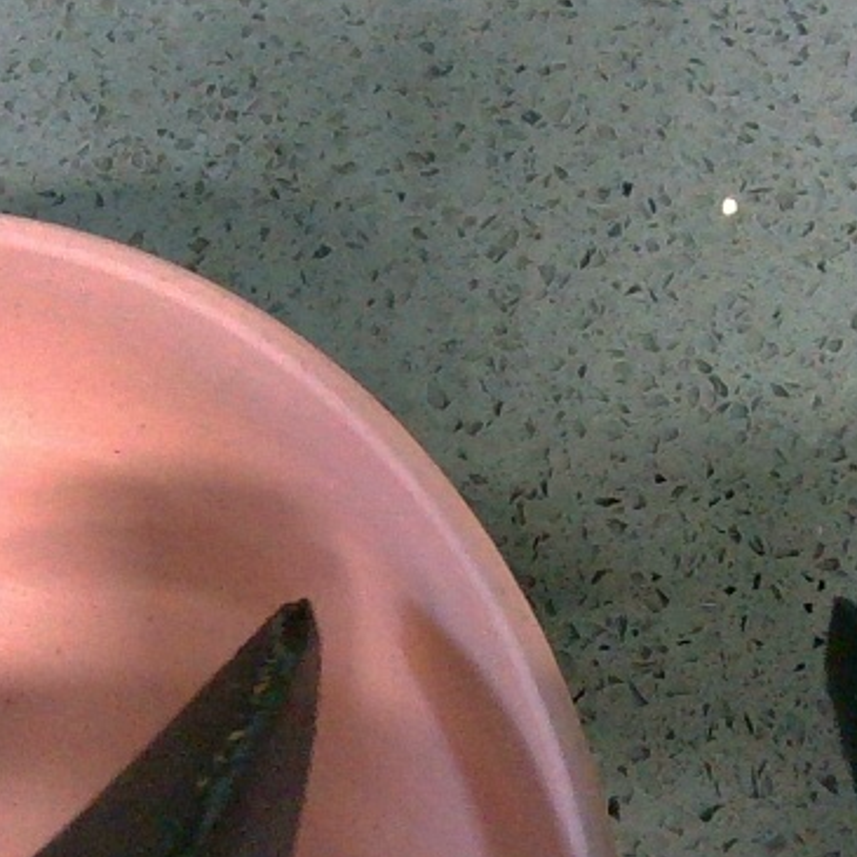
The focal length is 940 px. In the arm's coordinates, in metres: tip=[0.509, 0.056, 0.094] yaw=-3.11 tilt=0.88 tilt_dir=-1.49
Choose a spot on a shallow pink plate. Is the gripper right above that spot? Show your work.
Shallow pink plate: at (29, 470)
Spot straight below the gripper: (539, 622)
Gap right in the image ≈ -0.066 m
Gap up in the image ≈ 0.020 m
Image right, in the arm's axes = (cos(yaw), sin(yaw)) = (cos(-3.11), sin(-3.11)) = (-1.000, -0.032)
Image up, in the arm's axes = (-sin(yaw), cos(yaw)) = (0.032, -1.000)
Move = gap right × image right + gap up × image up = -0.066 × (-1.000, -0.032) + 0.020 × (0.032, -1.000) = (0.067, -0.018) m
Target = tip + move = (0.509, 0.056) + (0.067, -0.018) = (0.576, 0.038) m
Distance to move = √(0.067² + (-0.018)²) = 0.069 m
Lined up (within 0.02 m)? 0.069 ≥ 0.02, so no
